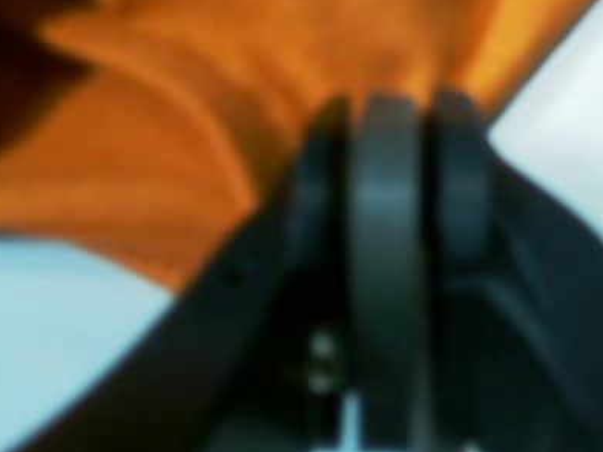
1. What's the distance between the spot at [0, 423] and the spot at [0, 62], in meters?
~0.049 meters
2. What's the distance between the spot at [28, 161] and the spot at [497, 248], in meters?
~0.066 meters
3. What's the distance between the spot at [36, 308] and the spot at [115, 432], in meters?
~0.058 meters
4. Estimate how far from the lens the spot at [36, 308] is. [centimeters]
~12.0 centimeters
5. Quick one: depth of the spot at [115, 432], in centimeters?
~6.6 centimeters
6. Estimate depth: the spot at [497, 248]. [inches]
~3.4 inches
